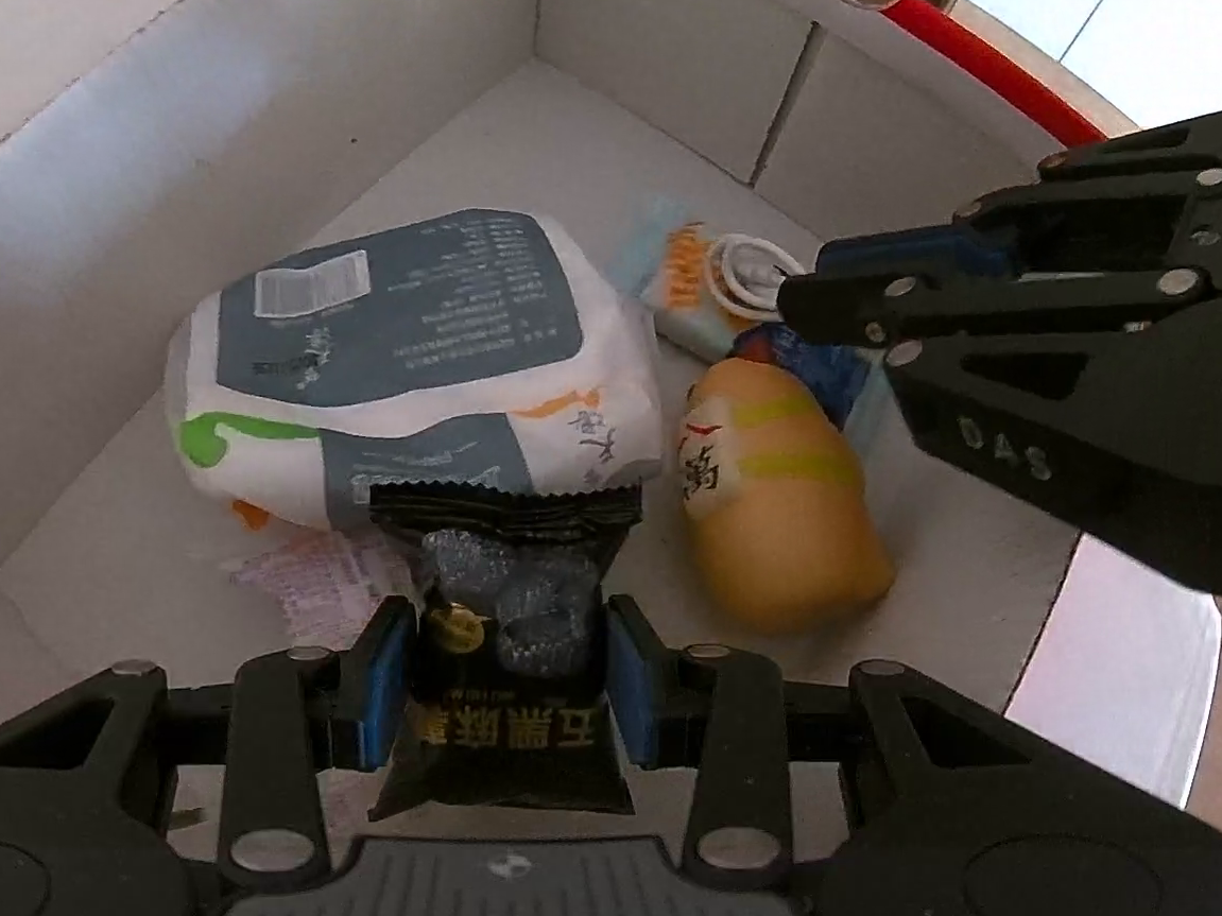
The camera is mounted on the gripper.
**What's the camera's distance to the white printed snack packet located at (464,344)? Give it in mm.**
About 194 millimetres

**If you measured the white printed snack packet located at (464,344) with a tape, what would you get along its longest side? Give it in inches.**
About 4.6 inches

